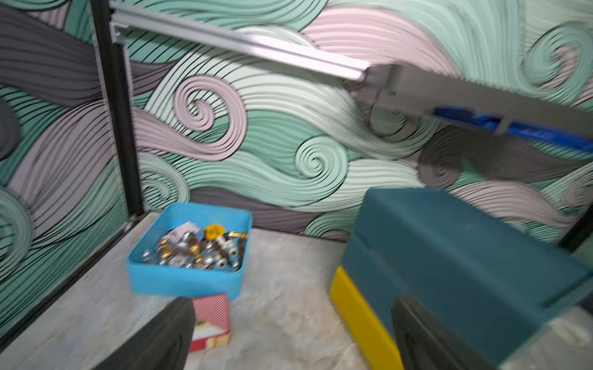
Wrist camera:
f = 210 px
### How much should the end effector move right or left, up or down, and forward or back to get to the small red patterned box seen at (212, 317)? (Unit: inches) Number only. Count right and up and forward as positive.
-5.0, -8.9, +5.5

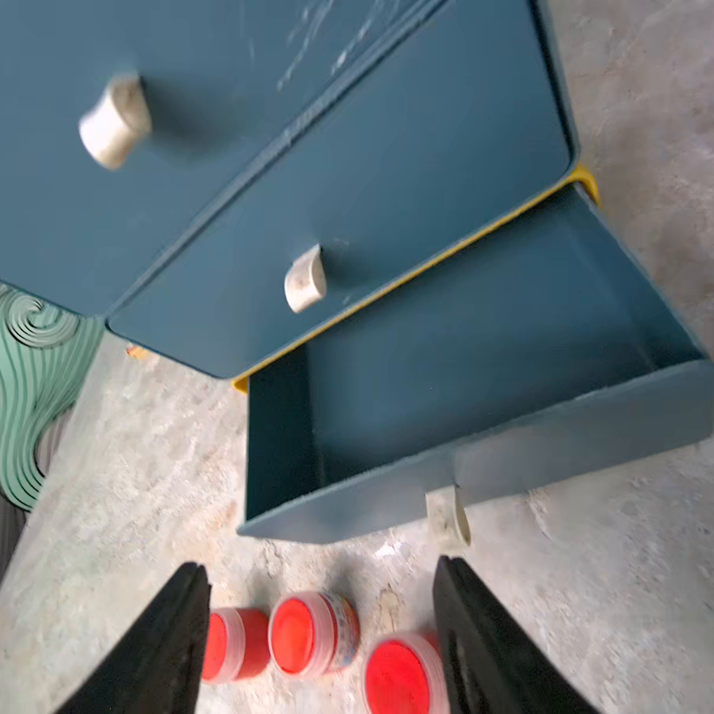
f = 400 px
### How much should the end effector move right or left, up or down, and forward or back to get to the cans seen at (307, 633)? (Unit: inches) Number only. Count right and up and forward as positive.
-0.1, -3.9, +1.8

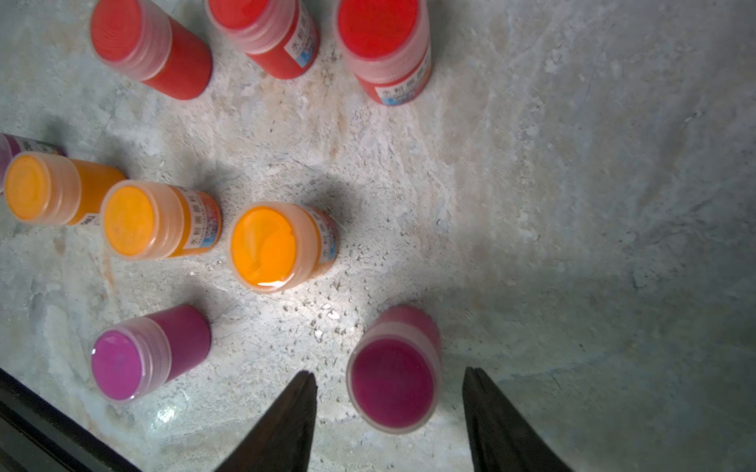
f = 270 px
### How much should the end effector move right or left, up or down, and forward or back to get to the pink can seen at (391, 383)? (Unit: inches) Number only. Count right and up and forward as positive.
+0.1, +0.3, -0.2

